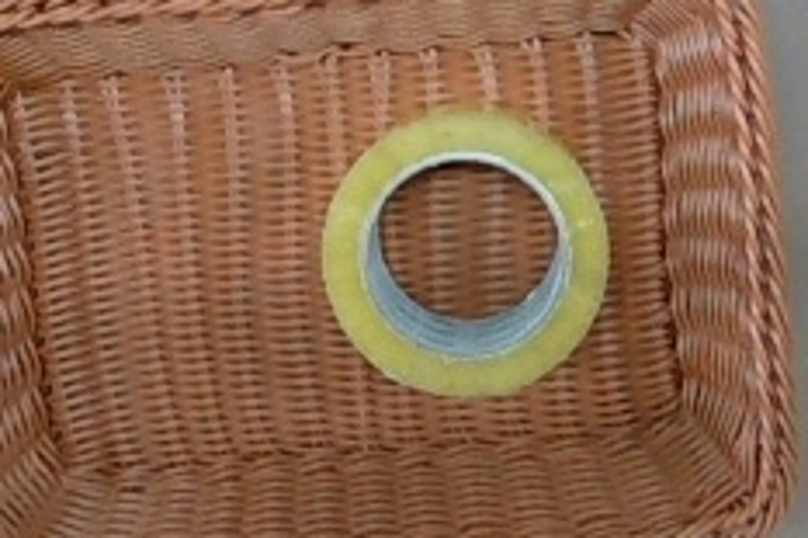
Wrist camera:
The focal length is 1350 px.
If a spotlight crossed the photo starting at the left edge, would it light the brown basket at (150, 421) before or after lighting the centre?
before
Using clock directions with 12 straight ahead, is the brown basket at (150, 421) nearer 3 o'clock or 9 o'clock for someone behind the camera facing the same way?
9 o'clock
